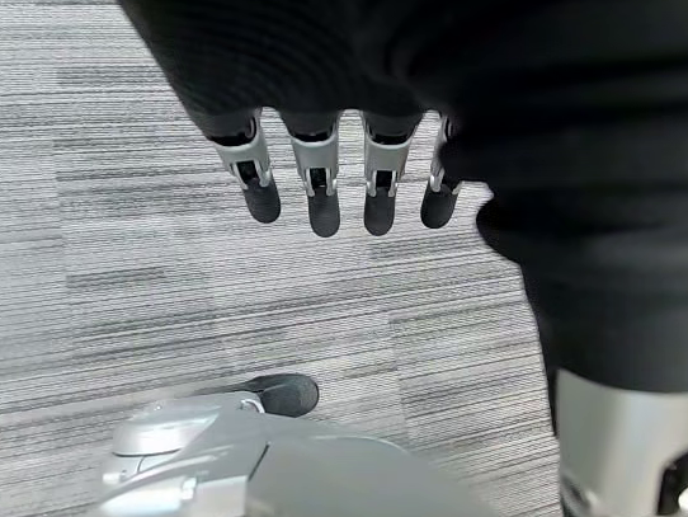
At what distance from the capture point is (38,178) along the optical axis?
0.548m

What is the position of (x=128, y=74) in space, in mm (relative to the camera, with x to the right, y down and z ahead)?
(-311, -265, 593)

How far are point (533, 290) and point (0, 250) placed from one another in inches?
26.14

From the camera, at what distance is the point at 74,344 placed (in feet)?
1.698

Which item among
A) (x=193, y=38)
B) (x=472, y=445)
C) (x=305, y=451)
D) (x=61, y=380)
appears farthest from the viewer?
(x=472, y=445)

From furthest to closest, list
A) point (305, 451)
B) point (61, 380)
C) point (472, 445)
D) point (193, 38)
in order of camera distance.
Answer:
point (472, 445) > point (61, 380) > point (305, 451) > point (193, 38)

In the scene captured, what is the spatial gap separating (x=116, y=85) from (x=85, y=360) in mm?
386

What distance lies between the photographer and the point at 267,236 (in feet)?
1.913

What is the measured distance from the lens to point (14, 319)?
1.679 feet

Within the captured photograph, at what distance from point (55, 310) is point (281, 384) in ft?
1.019

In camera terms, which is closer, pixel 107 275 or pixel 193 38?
pixel 193 38

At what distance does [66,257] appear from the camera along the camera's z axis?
53.5cm

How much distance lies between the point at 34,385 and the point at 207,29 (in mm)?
603

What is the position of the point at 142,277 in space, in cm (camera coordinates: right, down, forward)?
(-27.5, 2.7, 54.5)

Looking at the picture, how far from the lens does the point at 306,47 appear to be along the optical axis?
0.074 metres

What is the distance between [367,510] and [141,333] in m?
0.502

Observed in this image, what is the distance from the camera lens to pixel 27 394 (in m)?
0.499

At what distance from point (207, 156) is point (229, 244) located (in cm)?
13.3

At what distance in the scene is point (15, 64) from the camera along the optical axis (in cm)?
56.9

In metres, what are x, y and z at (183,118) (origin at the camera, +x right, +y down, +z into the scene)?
(-0.234, -0.202, 0.593)

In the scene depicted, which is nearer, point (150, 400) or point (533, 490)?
point (150, 400)

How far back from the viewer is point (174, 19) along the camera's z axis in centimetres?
7.0
